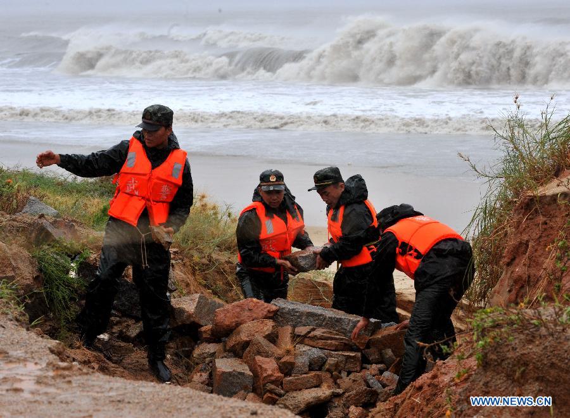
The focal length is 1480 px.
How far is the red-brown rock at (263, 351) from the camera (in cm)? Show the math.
Edge pixels: (250, 368), (274, 344)
Real size ≈ 26.6 cm
Apparent size = √((274 - 250)² + (368 - 344)²) = 34 px
Distance from the camera = focal length × real size / apparent size = 1480 × 26.6 / 34 = 1157.9 cm
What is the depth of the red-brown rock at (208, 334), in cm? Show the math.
Edge pixels: (208, 324), (208, 342)
Real size ≈ 15.2 cm
Apparent size = 342 - 324 = 18 px
Distance from the camera = focal length × real size / apparent size = 1480 × 15.2 / 18 = 1249.8 cm
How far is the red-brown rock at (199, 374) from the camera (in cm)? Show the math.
Edge pixels: (203, 363), (203, 385)
Real size ≈ 17.3 cm
Apparent size = 385 - 363 = 22 px
Distance from the camera = focal length × real size / apparent size = 1480 × 17.3 / 22 = 1163.8 cm
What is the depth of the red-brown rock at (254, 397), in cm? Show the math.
Edge pixels: (245, 398), (262, 402)
Real size ≈ 13.1 cm
Apparent size = √((262 - 245)² + (402 - 398)²) = 17 px
Distance from the camera = focal length × real size / apparent size = 1480 × 13.1 / 17 = 1140.5 cm
